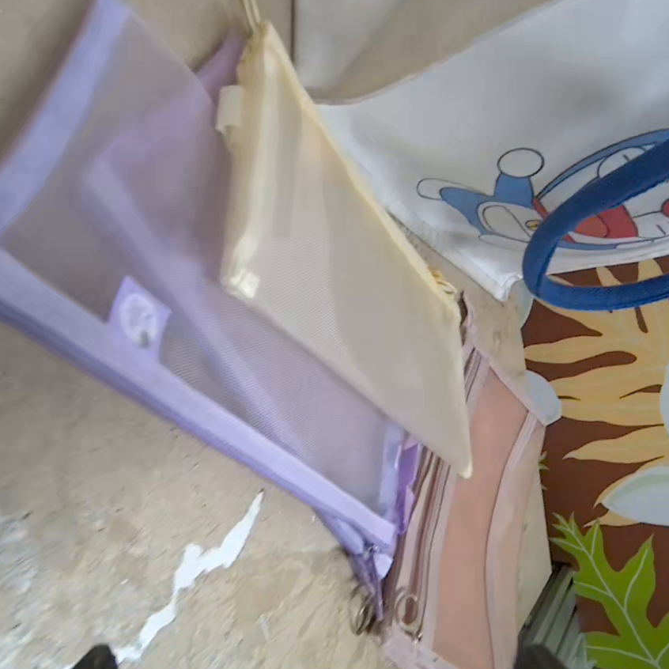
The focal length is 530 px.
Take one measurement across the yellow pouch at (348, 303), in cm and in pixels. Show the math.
Real span ≈ 21.9 cm
Edges: (217, 109), (461, 471)
Span in pixels = √((461 - 217)² + (471 - 109)²) = 437 px
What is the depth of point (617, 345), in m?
0.566
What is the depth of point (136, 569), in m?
0.173
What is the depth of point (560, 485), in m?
0.615
